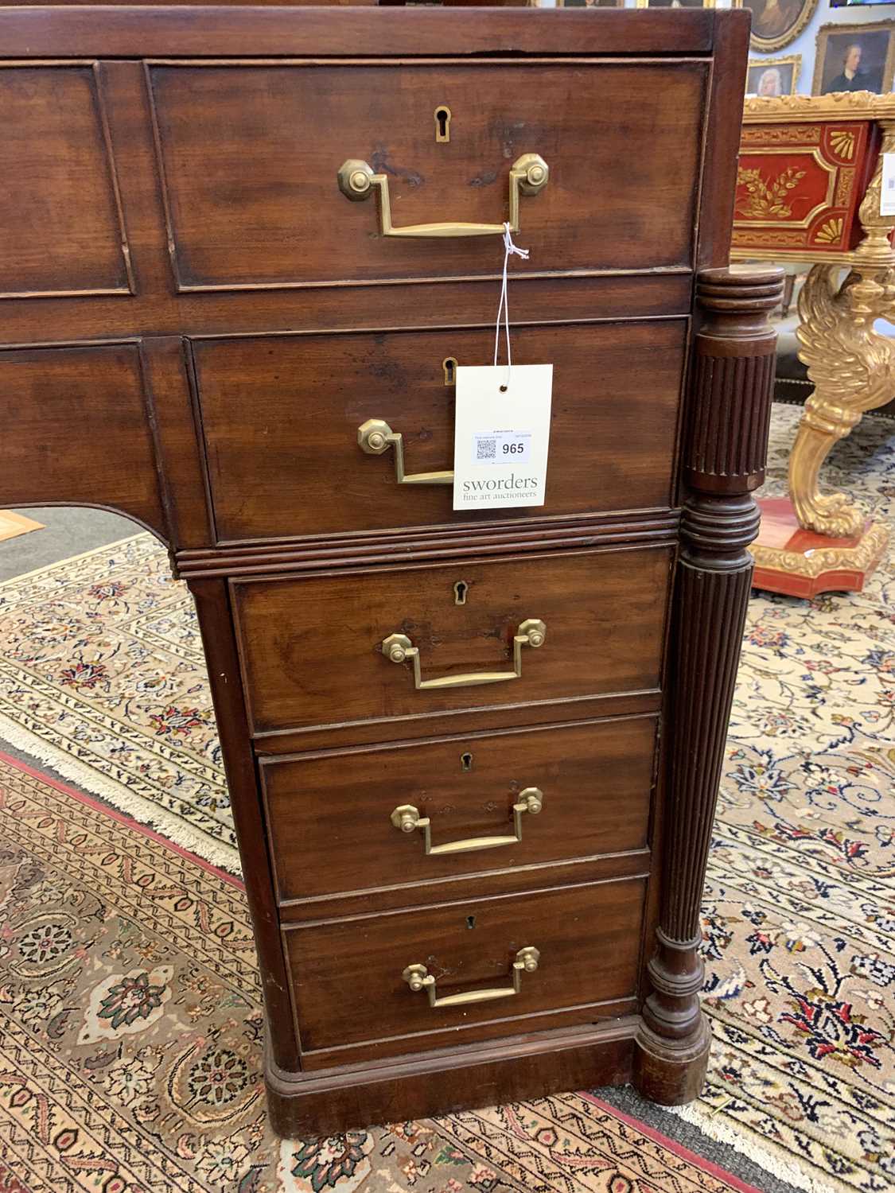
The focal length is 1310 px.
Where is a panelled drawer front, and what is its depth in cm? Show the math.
Pixel: (387, 122)
Opposite edges: (162, 174), (697, 160)
Size in pixels = sqrt((697 - 162)^2 + (174 - 160)^2) = 535 px
True size ≈ 36.1 cm
Depth = focal length * true size / size in pixels = 1310 * 36.1 / 535 = 88.4 cm
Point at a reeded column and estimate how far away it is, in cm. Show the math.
Pixel: (706, 648)
Opposite edges: (665, 1101), (742, 266)
Size in pixels = sqrt((742 - 665)^2 + (1101 - 266)^2) = 839 px
True size ≈ 66.2 cm
Depth = focal length * true size / size in pixels = 1310 * 66.2 / 839 = 103.4 cm
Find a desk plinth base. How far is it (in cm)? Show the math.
Pixel: (469, 1080)
Opposite edges: (269, 1105), (702, 1058)
Size in pixels = sqrt((702 - 269)^2 + (1105 - 1058)^2) = 436 px
True size ≈ 40.0 cm
Depth = focal length * true size / size in pixels = 1310 * 40.0 / 436 = 120.2 cm
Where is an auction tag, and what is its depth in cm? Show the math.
Pixel: (501, 436)
Opposite edges: (493, 506), (513, 365)
Size in pixels = sqrt((513 - 493)^2 + (506 - 365)^2) = 142 px
True size ≈ 10.5 cm
Depth = focal length * true size / size in pixels = 1310 * 10.5 / 142 = 96.9 cm
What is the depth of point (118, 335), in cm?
89.6
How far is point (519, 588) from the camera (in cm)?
102.3
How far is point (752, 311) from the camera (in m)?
0.937
